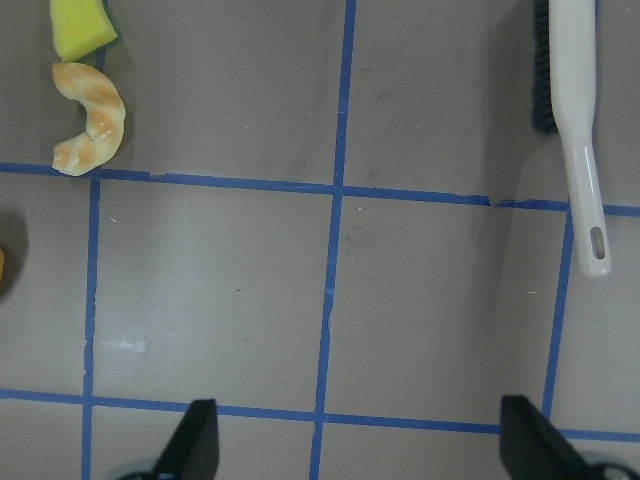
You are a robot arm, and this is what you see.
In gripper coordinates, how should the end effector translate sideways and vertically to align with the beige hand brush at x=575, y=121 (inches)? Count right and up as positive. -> (8.1, 5.4)
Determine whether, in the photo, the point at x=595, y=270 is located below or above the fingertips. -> above
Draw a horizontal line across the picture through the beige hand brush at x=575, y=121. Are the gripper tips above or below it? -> below
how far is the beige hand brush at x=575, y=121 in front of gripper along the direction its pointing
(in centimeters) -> 25.8
